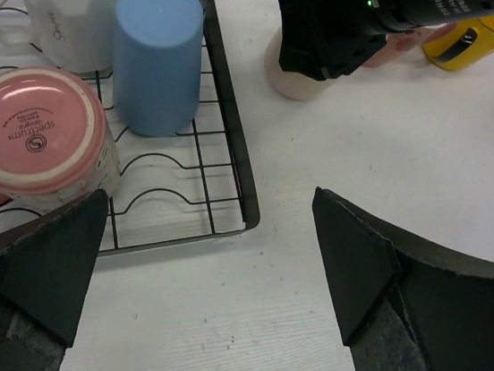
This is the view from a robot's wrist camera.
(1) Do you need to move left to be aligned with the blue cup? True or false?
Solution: true
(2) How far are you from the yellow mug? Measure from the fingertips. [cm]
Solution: 43.2 centimetres
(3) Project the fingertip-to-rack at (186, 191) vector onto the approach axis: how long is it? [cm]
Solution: 13.4 centimetres
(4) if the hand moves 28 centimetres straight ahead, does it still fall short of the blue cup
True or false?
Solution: false
